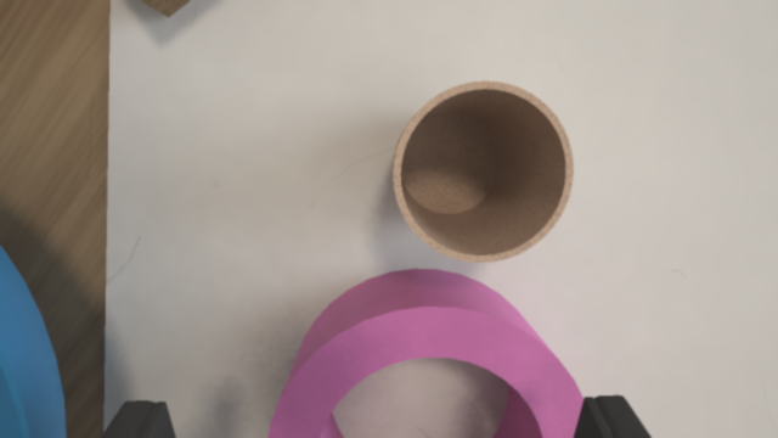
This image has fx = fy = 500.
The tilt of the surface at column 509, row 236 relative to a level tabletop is 89°.
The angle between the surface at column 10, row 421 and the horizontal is 0°.
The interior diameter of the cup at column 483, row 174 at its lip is 4cm.
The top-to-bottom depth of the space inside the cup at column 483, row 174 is 6cm.
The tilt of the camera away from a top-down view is 9°.
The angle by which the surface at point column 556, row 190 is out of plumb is 1°.
